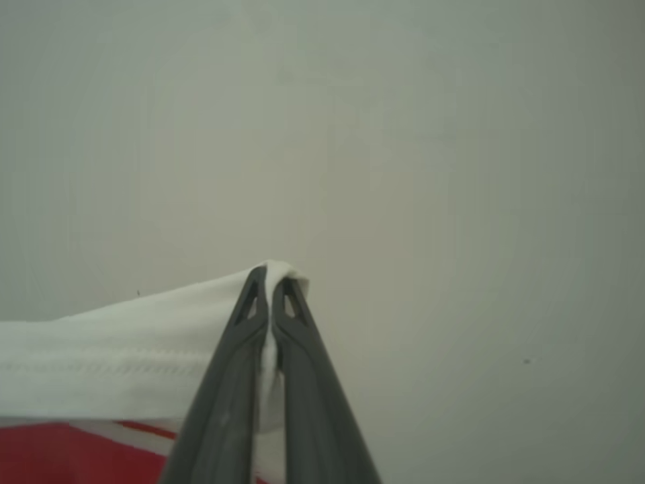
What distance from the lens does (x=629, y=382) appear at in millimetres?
443

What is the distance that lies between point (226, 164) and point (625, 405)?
2.014 ft

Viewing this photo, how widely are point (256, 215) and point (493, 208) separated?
0.959 feet

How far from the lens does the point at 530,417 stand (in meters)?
0.431

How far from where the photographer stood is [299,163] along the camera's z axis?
0.430 meters

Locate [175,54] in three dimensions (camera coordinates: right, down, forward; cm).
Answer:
(-19.5, -25.1, 43.4)

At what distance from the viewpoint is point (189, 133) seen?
432 millimetres

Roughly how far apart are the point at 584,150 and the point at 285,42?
15.23 inches

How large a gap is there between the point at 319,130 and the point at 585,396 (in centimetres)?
48.7

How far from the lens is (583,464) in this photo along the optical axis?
431 millimetres

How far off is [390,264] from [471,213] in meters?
0.116

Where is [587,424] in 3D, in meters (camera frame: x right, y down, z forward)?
(0.346, 0.238, 0.435)

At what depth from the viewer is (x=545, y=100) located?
429 mm

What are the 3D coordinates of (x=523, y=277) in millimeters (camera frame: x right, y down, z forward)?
(249, 45, 433)

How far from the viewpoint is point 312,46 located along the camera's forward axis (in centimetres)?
43.6

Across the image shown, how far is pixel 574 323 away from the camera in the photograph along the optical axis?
44.0 centimetres

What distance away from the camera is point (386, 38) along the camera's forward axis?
0.437 m

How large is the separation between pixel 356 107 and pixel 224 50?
0.619ft
